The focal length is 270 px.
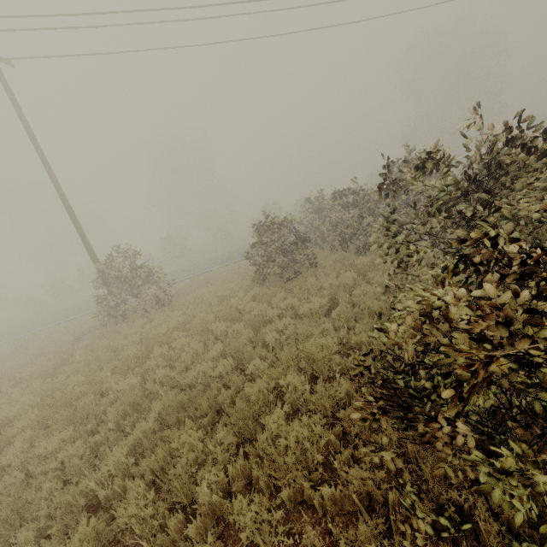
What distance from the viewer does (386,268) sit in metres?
9.29

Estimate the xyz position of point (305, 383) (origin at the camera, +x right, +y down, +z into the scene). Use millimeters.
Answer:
(576, 1973, 4914)

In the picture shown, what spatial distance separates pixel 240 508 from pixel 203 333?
591 centimetres

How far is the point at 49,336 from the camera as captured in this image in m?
15.1

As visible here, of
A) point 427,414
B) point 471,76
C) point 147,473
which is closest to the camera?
point 427,414

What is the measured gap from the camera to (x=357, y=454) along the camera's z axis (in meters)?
3.67

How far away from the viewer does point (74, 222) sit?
39.0 feet

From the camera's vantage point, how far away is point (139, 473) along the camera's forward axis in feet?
14.4

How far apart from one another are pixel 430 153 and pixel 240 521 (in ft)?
18.9

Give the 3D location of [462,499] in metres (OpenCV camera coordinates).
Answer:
(1.91, 2.28, 2.76)

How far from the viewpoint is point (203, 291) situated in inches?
530

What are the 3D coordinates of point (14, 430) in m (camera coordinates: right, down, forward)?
(-5.98, 3.61, 6.30)

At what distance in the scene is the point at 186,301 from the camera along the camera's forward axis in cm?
1257

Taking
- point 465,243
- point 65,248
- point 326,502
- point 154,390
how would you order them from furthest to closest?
1. point 65,248
2. point 154,390
3. point 326,502
4. point 465,243

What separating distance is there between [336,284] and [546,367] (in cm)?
716

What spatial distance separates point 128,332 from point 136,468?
284 inches

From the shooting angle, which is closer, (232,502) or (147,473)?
(232,502)

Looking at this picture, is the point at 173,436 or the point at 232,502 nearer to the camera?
the point at 232,502

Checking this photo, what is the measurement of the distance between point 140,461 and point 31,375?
8.49 metres

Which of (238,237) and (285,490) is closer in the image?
(285,490)

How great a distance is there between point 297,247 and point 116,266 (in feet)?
26.7

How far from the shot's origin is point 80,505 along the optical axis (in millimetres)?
3893
